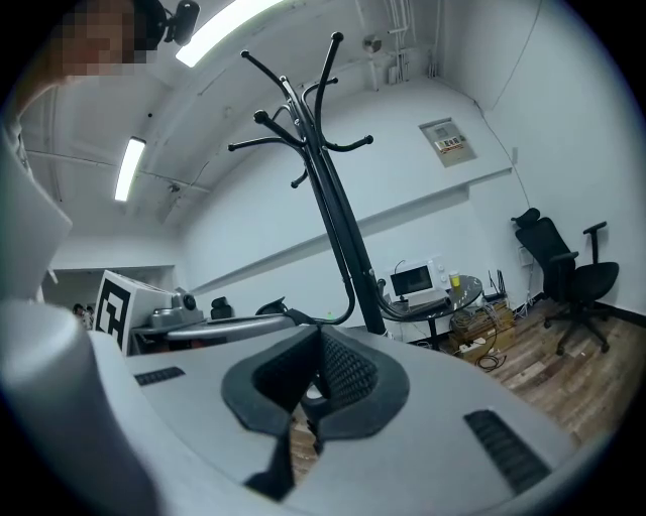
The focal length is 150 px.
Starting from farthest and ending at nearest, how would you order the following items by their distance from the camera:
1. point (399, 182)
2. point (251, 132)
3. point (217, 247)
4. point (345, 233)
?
1. point (217, 247)
2. point (251, 132)
3. point (399, 182)
4. point (345, 233)

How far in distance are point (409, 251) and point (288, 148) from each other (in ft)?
6.099

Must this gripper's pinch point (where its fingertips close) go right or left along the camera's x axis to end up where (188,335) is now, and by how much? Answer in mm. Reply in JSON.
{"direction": "left", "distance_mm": 90}

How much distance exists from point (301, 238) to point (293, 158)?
99.8cm

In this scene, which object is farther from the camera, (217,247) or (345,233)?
(217,247)

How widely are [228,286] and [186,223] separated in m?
1.926

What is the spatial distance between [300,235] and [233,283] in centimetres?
146.6

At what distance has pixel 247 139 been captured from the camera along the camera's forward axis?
5.526ft

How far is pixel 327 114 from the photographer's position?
149.8 centimetres

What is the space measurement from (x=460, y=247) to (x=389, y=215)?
2.569ft

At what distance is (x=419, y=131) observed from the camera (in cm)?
115.6

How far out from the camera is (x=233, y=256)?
204.9cm

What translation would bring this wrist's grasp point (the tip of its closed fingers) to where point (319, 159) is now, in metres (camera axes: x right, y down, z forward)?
(0.003, -0.228, 0.150)

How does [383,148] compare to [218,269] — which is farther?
[218,269]

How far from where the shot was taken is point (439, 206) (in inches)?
48.75

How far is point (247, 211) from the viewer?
1.925 m

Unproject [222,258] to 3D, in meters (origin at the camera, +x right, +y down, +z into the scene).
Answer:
(-1.560, 0.069, 2.155)

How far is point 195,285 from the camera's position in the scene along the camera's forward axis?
100.20 inches

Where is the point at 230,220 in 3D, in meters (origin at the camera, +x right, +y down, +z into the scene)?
(-1.364, -0.509, 2.062)

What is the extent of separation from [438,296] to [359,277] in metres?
0.853

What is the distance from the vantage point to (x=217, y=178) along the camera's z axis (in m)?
2.138

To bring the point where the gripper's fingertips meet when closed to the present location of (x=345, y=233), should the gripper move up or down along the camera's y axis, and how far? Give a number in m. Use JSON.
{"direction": "up", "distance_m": 0.087}

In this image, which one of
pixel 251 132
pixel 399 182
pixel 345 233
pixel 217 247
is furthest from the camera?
pixel 217 247

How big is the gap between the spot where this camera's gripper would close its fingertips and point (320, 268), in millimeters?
1573

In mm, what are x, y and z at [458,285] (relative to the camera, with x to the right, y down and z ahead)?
(953, 221, 842)

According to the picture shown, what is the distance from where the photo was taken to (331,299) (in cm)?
162.7
